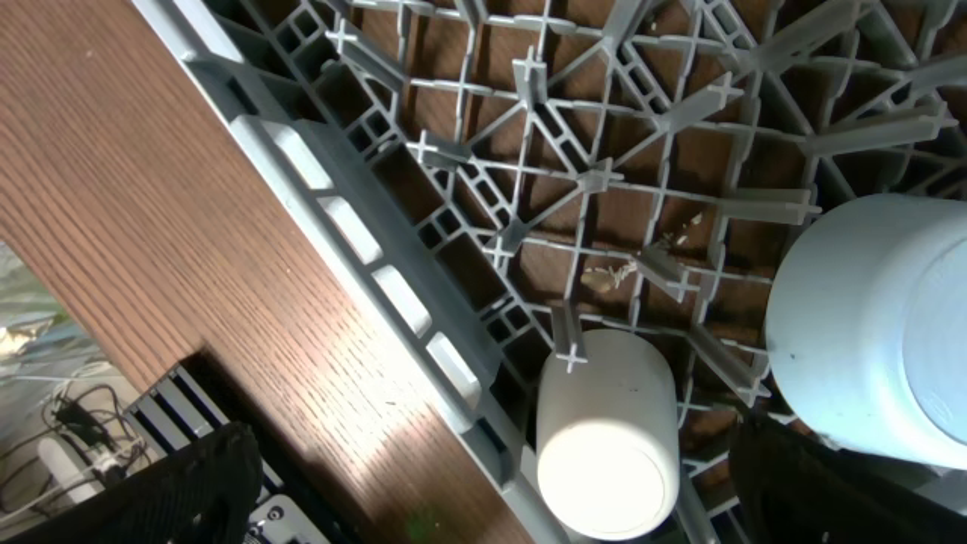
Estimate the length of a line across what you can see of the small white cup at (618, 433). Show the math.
Real span: about 5.9 cm
Endpoints: (537, 436), (676, 432)
Apparent span = sqrt((676 - 537)^2 + (436 - 432)^2) = 139 px
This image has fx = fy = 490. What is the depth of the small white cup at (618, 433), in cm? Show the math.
Distance from the camera = focal length * real span / apparent span = 490 * 5.9 / 139 = 20.8 cm
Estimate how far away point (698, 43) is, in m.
0.248
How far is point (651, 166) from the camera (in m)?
0.269
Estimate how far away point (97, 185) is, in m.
0.322
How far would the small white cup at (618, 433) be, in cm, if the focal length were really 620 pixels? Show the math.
Distance from the camera = focal length * real span / apparent span = 620 * 5.9 / 139 = 26.3 cm
